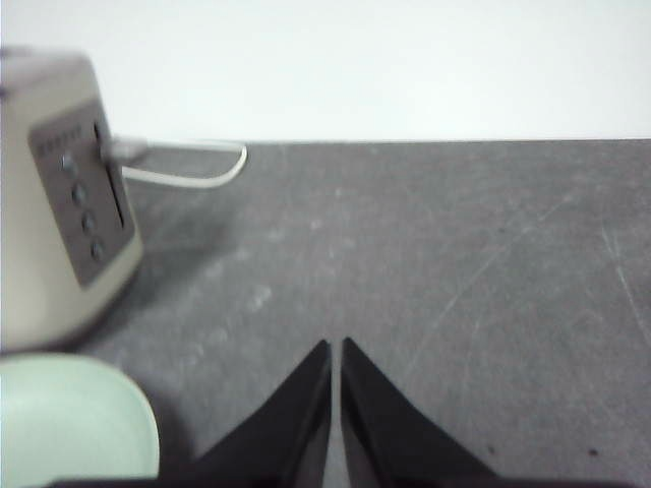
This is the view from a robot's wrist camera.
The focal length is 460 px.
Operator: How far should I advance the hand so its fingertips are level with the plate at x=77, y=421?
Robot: 11.1 cm
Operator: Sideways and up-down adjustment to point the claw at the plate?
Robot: 15.1 cm left, 12.4 cm down
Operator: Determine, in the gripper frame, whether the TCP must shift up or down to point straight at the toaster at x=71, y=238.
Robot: down
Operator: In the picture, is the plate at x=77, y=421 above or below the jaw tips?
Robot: below
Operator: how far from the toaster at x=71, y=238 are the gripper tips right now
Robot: 25.2 cm
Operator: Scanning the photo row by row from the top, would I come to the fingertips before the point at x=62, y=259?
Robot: no
